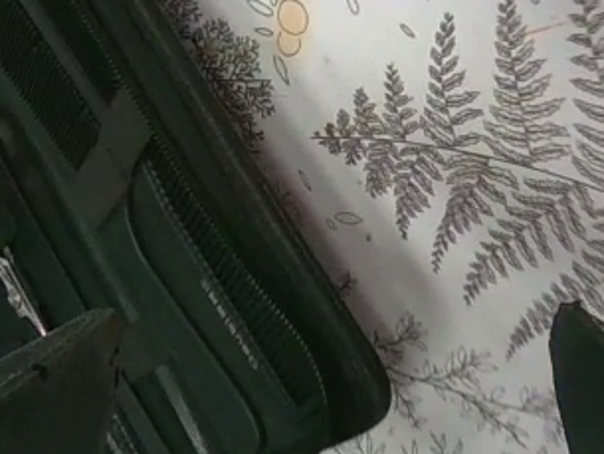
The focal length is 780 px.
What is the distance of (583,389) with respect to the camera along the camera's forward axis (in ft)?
0.42

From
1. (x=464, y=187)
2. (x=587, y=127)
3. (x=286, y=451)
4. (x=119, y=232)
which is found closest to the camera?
(x=587, y=127)

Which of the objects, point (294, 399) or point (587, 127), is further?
point (294, 399)

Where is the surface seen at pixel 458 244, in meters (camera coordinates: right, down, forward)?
(0.043, 0.005, 0.210)

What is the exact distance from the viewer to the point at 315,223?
0.772 ft

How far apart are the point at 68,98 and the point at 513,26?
0.469 feet

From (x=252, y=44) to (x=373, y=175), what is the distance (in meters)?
0.06

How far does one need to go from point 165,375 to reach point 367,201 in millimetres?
102

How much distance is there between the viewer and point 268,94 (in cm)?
23.5

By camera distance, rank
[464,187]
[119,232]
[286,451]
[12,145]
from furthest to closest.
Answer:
[12,145], [119,232], [286,451], [464,187]

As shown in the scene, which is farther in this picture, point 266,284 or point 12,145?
point 12,145

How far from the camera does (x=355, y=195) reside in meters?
0.23

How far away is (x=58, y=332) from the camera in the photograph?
0.424 ft

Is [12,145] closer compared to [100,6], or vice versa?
[100,6]

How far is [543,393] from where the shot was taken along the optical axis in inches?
8.05

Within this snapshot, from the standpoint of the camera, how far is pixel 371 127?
0.714ft

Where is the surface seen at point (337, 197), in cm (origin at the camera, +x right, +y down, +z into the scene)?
(1.1, -0.9, 22.9)

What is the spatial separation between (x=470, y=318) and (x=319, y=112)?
73 millimetres

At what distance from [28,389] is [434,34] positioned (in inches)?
5.46

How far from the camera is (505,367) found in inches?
8.25

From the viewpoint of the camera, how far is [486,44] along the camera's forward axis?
19.4cm

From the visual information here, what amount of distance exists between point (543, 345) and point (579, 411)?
74 mm

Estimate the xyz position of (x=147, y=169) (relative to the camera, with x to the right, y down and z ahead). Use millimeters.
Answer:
(-45, -17, 233)
